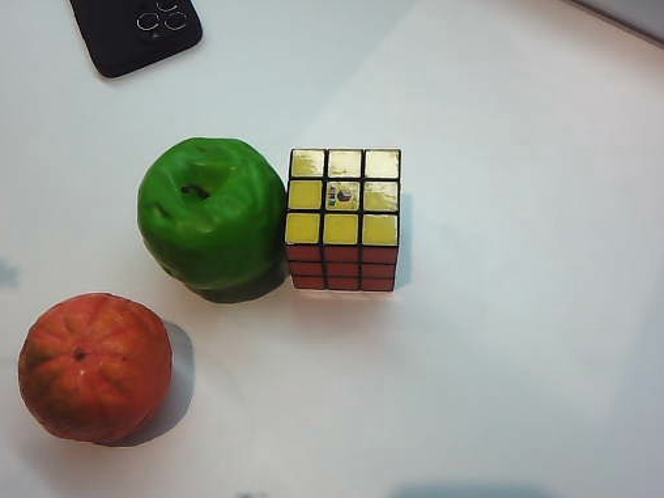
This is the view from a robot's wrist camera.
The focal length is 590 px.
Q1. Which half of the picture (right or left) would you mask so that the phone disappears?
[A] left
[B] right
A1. A

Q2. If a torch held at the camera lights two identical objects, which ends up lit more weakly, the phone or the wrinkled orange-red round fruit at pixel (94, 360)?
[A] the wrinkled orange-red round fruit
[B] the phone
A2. B

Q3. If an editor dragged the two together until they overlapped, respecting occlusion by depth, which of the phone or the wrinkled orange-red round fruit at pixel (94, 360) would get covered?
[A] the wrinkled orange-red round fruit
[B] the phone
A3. B

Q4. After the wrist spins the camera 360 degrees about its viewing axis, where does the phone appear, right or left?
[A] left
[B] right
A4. A

